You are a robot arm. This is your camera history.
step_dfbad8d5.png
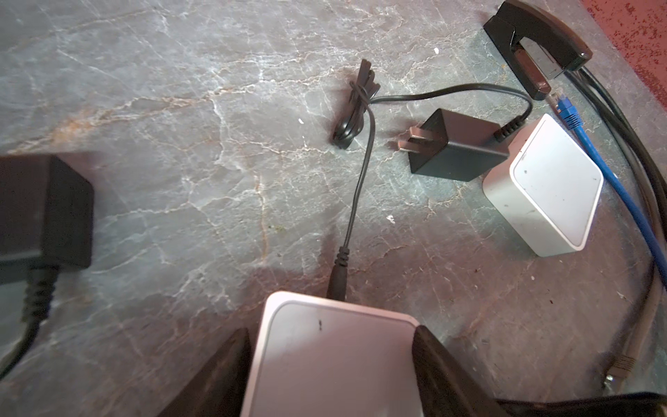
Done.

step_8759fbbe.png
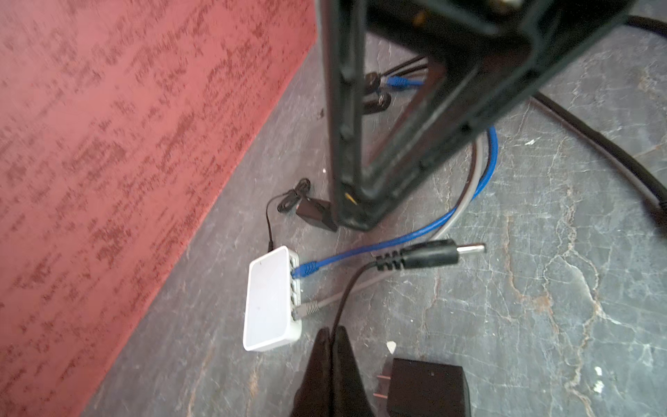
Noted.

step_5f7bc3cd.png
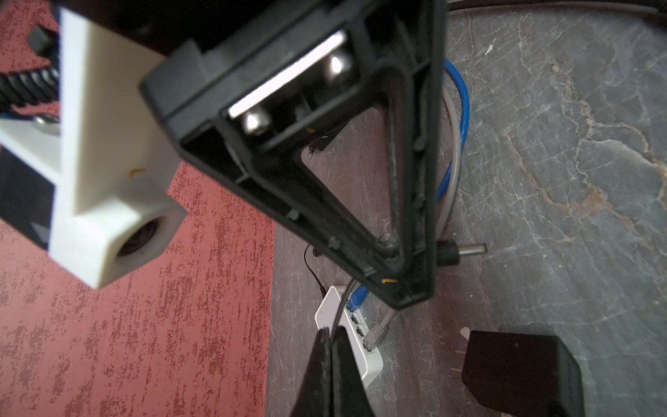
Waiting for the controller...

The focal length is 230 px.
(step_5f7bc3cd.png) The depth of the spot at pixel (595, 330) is 5.1 inches.
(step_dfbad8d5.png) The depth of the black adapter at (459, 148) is 5.3 inches.
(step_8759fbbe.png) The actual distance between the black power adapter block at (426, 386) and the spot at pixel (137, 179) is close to 21.5 inches.
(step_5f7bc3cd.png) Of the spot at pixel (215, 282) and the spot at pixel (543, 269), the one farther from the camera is the spot at pixel (215, 282).
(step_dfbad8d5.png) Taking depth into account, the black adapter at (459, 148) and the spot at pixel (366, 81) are 3.0 inches apart.
